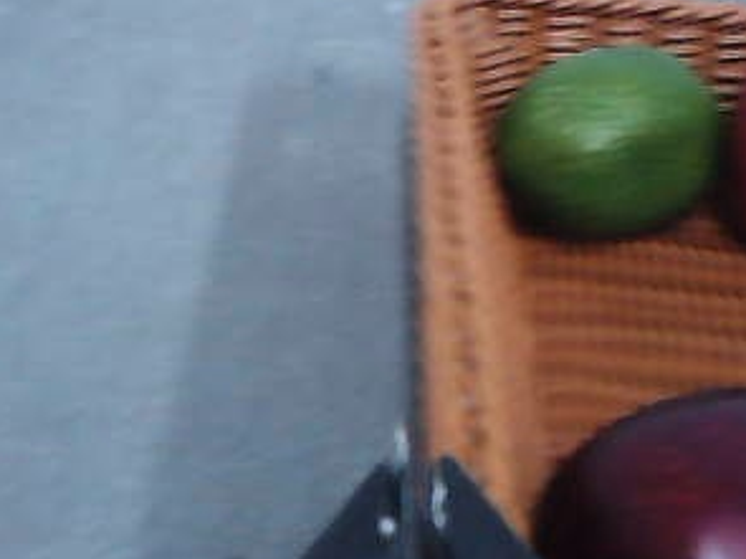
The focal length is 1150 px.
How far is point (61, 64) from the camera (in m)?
0.45
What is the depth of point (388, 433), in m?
0.30
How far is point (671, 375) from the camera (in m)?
0.32
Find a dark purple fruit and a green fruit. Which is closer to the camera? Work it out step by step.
Dark purple fruit: pixel (737, 547), depth ≈ 19.2 cm
Green fruit: pixel (610, 142), depth ≈ 33.3 cm
Depths: 19.2 < 33.3
Answer: dark purple fruit
